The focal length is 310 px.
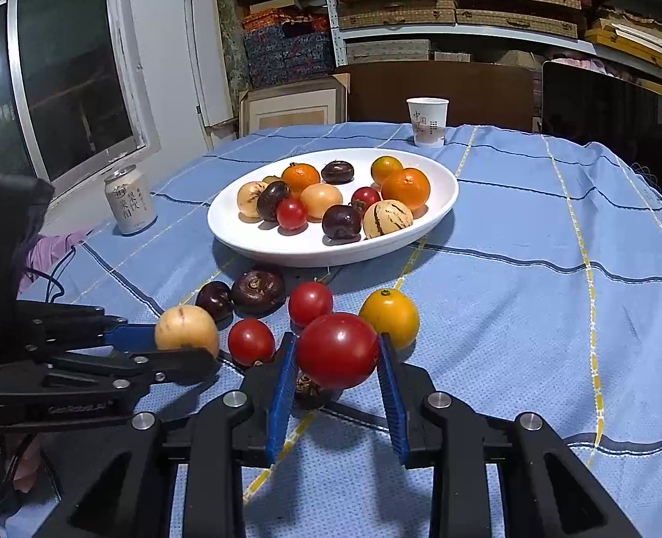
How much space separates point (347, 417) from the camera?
0.153 meters

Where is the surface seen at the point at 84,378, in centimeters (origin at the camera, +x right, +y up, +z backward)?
(-10.4, -4.6, -9.4)

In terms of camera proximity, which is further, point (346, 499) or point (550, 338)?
point (550, 338)

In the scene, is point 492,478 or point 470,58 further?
point 470,58

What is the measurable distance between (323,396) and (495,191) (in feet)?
1.044

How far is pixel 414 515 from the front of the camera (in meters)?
0.103

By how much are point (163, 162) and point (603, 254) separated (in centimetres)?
162.1

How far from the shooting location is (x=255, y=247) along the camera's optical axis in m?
0.225

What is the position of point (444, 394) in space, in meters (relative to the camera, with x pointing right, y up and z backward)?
(0.032, -0.036, -0.080)

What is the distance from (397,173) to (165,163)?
1.423m

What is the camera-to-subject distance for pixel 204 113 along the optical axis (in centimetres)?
140.7

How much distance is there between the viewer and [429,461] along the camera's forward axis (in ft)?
0.214

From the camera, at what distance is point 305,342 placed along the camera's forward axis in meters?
0.112

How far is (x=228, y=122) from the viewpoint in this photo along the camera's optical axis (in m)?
1.537

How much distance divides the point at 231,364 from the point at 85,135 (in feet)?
4.823

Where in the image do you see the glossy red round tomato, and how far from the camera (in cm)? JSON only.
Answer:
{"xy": [337, 349], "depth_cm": 10.7}

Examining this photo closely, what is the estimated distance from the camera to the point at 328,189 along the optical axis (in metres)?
0.300

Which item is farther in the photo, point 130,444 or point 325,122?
point 325,122
